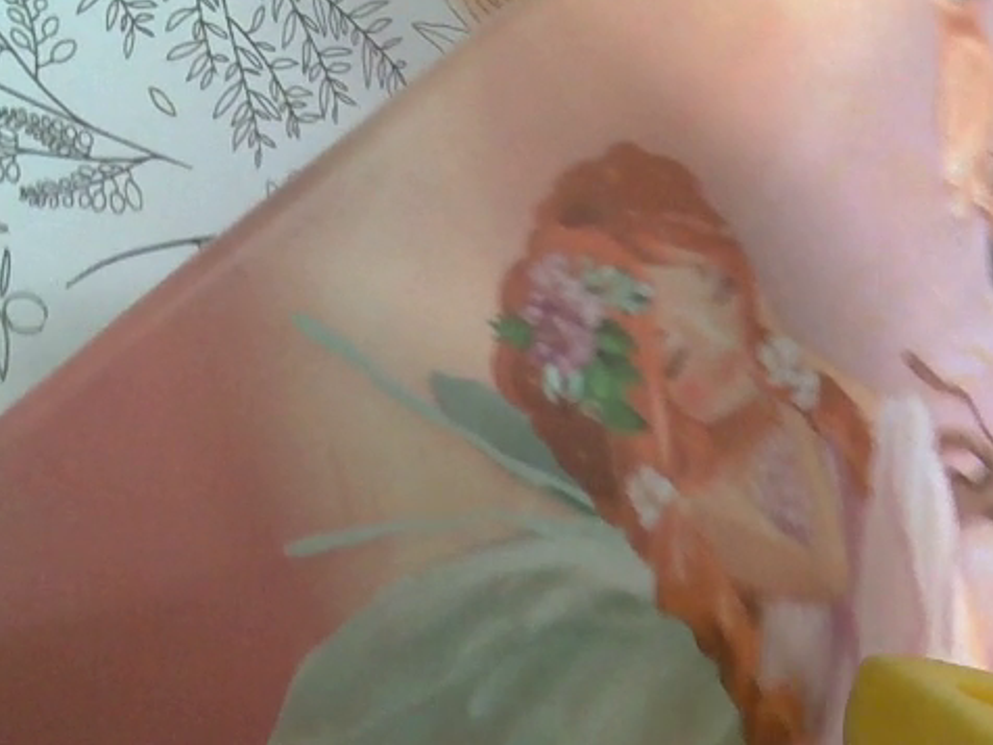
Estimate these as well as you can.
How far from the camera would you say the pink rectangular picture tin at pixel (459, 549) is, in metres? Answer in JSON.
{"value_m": 0.084}
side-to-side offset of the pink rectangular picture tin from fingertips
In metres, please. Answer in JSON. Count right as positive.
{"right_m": 0.001}
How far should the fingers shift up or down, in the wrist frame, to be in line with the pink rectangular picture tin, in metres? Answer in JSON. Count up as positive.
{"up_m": 0.021}
